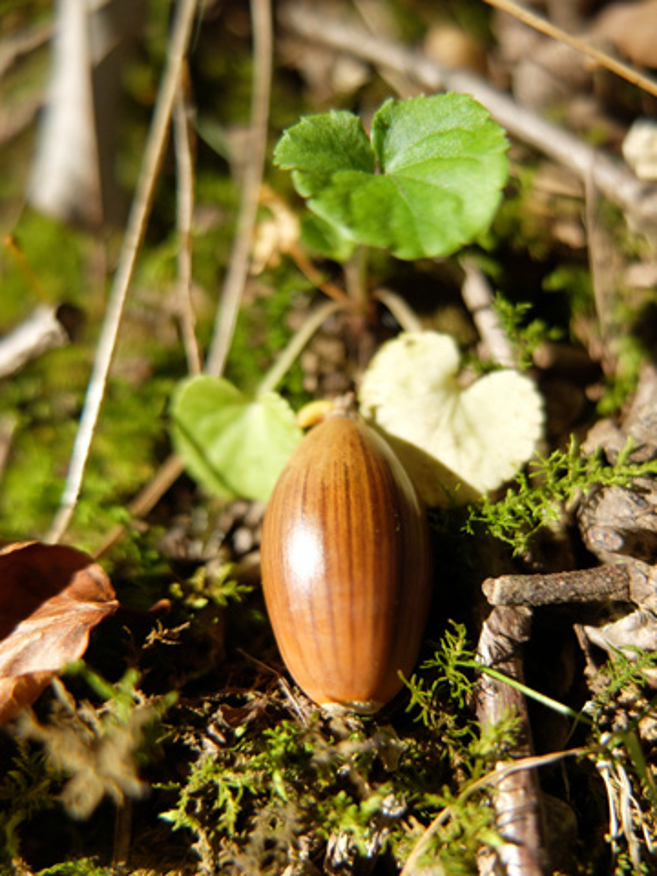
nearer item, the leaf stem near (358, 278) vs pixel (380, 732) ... Pixel (380, 732).
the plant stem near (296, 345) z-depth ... 101 millimeters.
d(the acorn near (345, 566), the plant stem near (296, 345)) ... 28 millimeters.
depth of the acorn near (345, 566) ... 80 millimeters.
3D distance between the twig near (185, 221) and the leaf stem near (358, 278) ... 19 millimeters.
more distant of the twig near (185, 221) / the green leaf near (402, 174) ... The twig.
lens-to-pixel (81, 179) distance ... 113 millimeters.
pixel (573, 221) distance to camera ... 105 millimeters.
